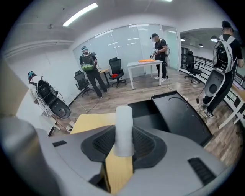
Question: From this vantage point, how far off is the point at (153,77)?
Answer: Close to 2.24 m.

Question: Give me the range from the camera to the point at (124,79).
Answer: 2.84 m, roughly.

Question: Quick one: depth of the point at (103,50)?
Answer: Depth: 2.06 m.

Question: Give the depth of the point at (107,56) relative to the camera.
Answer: It's 2.23 m away.

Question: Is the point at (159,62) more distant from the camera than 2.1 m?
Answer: No

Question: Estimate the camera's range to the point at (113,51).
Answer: Around 2.09 m.

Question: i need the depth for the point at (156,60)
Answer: It's 1.43 m away.

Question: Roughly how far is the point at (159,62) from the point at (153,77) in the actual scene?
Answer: It's about 1.03 m.

